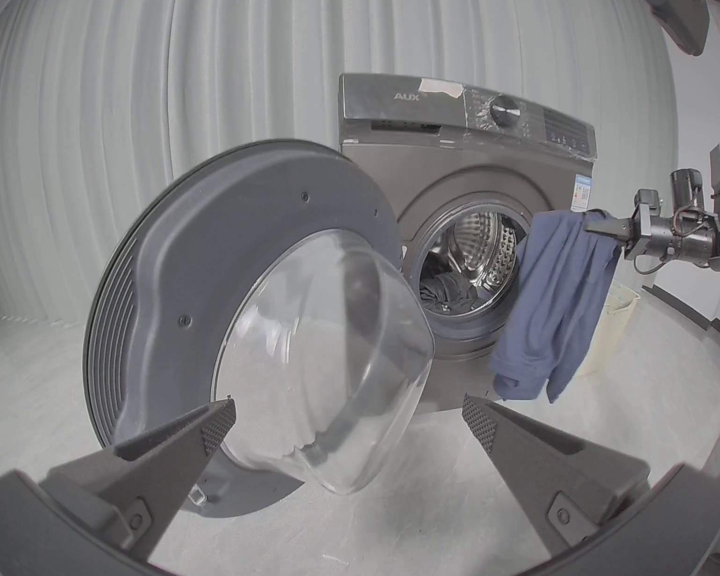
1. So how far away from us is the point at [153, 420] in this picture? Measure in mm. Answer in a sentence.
In this image, the depth of the point at [153, 420] is roughly 108 mm.
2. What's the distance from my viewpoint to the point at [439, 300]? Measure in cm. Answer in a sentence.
The distance between the lens and the point at [439, 300] is 71.4 cm.
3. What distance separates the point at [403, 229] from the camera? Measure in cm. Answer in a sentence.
From where the picture was taken, the point at [403, 229] is about 44.8 cm away.
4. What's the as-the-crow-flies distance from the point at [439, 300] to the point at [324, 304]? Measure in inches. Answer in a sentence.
Measured in 3D, the distance from the point at [439, 300] to the point at [324, 304] is 22.6 in.
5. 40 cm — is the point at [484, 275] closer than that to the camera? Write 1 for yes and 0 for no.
0
